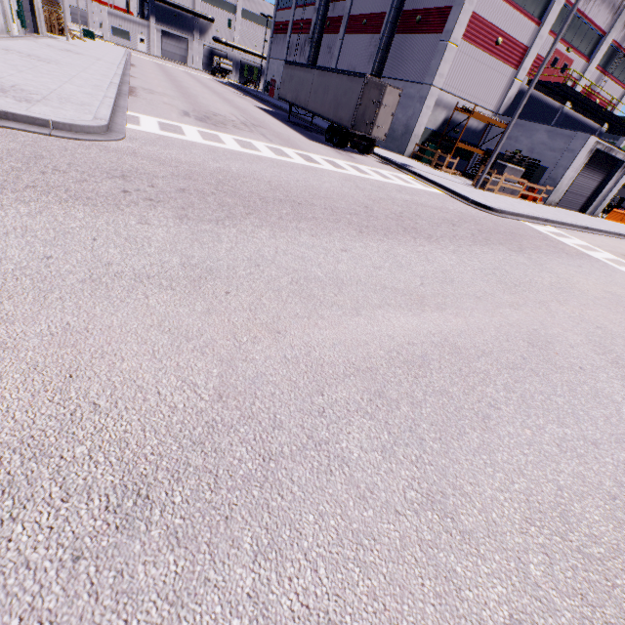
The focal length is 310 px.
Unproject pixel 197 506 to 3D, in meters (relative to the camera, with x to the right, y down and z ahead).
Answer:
(-0.75, 1.27, 2.04)

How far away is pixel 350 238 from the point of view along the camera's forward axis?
6.97m

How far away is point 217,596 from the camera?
1722mm

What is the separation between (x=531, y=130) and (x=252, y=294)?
30684mm

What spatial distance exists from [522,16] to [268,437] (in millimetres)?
34030

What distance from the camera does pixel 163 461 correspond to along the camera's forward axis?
2.21 metres

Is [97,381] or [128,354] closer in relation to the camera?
[97,381]

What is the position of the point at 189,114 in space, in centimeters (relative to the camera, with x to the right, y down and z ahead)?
(-592, -955, 1509)

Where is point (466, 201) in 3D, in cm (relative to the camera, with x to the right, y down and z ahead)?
(782, -563, 1588)

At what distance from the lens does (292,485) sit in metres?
2.31

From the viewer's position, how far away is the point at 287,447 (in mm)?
2541

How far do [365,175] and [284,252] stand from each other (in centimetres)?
1093

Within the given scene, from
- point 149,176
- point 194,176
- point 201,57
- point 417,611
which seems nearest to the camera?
point 417,611

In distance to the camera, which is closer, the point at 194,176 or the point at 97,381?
the point at 97,381

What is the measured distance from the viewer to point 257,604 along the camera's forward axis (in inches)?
68.4

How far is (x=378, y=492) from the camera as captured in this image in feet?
8.01

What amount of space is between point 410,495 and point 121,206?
5821mm

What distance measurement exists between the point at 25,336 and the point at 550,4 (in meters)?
36.6

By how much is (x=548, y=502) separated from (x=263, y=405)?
2685 millimetres

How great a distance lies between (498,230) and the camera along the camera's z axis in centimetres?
1230

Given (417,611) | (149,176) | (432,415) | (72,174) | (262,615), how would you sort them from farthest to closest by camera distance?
(149,176)
(72,174)
(432,415)
(417,611)
(262,615)

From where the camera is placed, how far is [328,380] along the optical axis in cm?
327
